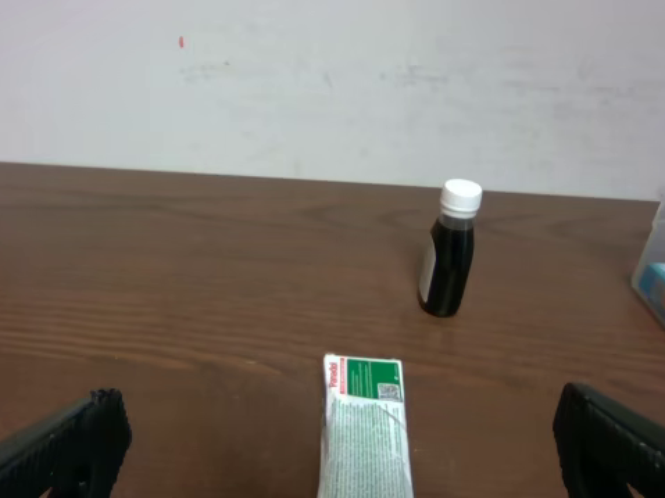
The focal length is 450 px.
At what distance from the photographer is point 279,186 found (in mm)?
602

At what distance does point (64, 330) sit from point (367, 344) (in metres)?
0.24

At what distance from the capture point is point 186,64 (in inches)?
22.00

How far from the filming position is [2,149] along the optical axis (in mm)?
629

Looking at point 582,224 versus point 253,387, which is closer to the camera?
point 253,387

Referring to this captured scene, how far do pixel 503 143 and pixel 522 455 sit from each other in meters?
0.42

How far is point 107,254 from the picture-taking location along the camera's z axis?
0.44 metres

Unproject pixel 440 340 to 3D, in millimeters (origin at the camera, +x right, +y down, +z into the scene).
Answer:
(87, 74, 363)

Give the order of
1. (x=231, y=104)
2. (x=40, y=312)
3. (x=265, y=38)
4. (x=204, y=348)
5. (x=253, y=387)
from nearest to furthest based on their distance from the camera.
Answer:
(x=253, y=387) < (x=204, y=348) < (x=40, y=312) < (x=265, y=38) < (x=231, y=104)

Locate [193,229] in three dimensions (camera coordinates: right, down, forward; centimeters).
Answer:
(-15.3, -2.1, 49.4)

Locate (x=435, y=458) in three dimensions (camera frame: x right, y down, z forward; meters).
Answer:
(0.062, 0.128, 0.273)

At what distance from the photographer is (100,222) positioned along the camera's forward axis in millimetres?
498

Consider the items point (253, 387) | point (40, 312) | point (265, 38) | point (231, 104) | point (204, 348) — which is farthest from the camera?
point (231, 104)

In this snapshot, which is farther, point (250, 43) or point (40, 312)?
point (250, 43)

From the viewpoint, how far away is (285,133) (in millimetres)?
593

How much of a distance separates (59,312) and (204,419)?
175mm

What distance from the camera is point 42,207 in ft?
1.72

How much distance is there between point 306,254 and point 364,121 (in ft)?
0.71

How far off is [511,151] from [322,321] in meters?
0.37

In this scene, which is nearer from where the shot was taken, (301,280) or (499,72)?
(301,280)

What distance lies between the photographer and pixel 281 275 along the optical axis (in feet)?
1.41

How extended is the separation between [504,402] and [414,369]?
0.07m

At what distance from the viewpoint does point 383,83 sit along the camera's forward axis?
55.4cm
